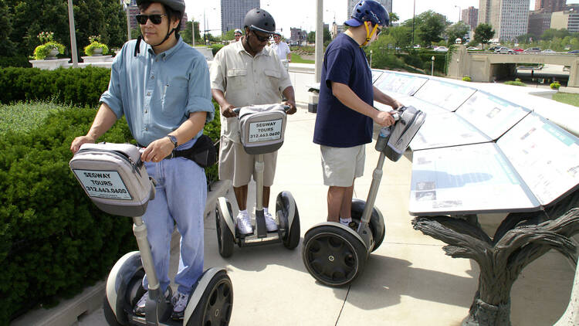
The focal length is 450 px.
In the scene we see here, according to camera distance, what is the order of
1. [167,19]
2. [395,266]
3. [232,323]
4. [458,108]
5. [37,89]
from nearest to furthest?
[167,19], [232,323], [395,266], [458,108], [37,89]

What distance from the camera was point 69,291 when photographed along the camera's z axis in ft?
9.93

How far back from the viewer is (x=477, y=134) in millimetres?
4543

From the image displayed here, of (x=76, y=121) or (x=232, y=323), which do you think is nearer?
(x=232, y=323)

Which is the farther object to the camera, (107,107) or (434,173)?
(434,173)

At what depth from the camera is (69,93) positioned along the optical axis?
9289 mm

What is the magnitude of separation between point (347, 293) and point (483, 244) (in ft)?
3.86

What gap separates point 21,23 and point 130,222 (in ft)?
162

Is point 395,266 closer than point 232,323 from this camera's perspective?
No

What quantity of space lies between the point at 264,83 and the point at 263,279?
1.72 metres

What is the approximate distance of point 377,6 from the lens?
336 centimetres

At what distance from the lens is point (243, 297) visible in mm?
3436

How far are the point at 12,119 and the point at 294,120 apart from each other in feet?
20.3

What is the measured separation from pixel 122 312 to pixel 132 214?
903 millimetres

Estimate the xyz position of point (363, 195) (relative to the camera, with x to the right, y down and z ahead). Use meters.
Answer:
(0.95, 0.42, 5.81)

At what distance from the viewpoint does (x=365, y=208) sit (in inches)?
140

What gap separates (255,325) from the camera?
3.09m

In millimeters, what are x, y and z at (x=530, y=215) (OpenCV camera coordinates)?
(1458, 315, 2717)

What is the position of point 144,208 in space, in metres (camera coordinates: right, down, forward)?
(-0.68, 0.22, 2.12)

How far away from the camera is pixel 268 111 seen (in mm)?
3279

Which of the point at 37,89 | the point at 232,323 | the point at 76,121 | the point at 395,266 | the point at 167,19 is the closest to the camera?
the point at 167,19

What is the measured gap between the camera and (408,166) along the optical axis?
712 centimetres

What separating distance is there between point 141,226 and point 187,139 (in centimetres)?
50
